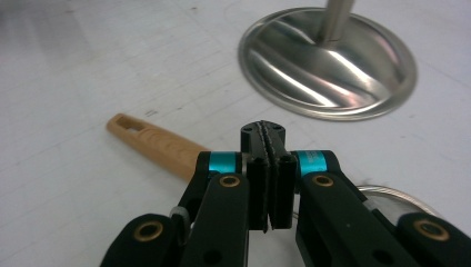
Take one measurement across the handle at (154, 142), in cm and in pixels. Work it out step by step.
Physical span ≈ 2.0 cm
Edges: (147, 156), (163, 128)
Span in the image = √((163 - 147)² + (156 - 128)²) = 32 px
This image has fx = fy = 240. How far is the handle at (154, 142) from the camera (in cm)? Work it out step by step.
Depth = focal length · physical span / span in the image = 240 · 2.0 / 32 = 15.0 cm
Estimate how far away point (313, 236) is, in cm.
6.6
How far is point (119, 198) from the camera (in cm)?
14.1
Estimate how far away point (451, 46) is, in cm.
21.1
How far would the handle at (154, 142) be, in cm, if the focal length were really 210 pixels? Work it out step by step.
Depth = focal length · physical span / span in the image = 210 · 2.0 / 32 = 13.1 cm
